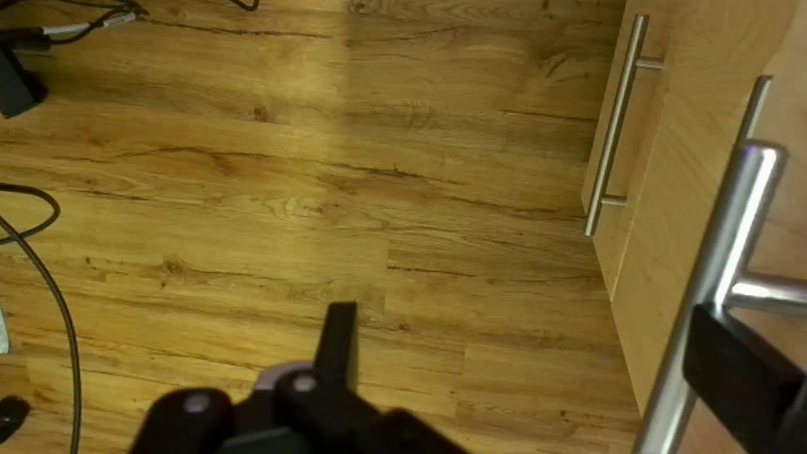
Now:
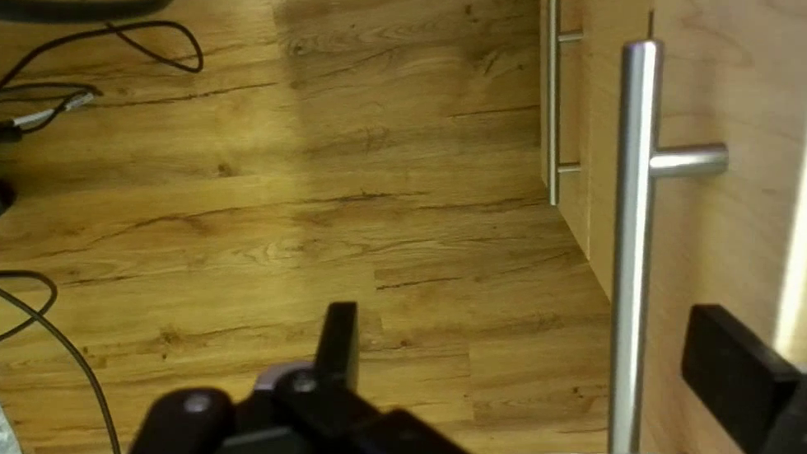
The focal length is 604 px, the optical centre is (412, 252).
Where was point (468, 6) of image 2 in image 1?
[546, 0]
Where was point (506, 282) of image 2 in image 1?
[518, 290]
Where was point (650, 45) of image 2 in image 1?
[770, 152]
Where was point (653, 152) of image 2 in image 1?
[739, 276]
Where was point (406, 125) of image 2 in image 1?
[454, 110]
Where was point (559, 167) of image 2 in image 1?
[603, 198]
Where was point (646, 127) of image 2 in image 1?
[738, 247]
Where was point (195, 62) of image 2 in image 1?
out of view
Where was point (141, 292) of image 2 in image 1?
[153, 216]
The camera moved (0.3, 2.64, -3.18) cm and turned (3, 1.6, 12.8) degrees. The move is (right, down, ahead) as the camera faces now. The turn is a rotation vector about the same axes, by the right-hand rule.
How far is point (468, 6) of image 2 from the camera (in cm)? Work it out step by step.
Match in image 1: (546, 0)
Lens distortion: small
Corrected for the turn = (546, 0) rotated by (-3, -1.6, -12.8) degrees = (472, 16)
Disparity in y = 16 - 6 = 10 px
Pixels from centre = 16 - 252 = -236 px
Depth = (focal length * move down - pixels from centre * move ahead) / disparity = (604 * 2.64 - (-236) * (-3.18)) / 10 = (1594.56 - 750.48) / 10 = 844.08 / 10 = 84.4 cm
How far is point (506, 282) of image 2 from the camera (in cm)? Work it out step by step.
Match in image 1: (518, 290)
Lens distortion: small
Corrected for the turn = (518, 290) rotated by (-3, -1.6, -12.8) degrees = (510, 299)
Disparity in y = 299 - 282 = 17 px
Pixels from centre = 299 - 252 = 47 px
Depth = (focal length * move down - pixels from centre * move ahead) / disparity = (604 * 2.64 - 47 * (-3.18)) / 17 = (1594.56 - (-149.46)) / 17 = 1744.02 / 17 = 102.6 cm
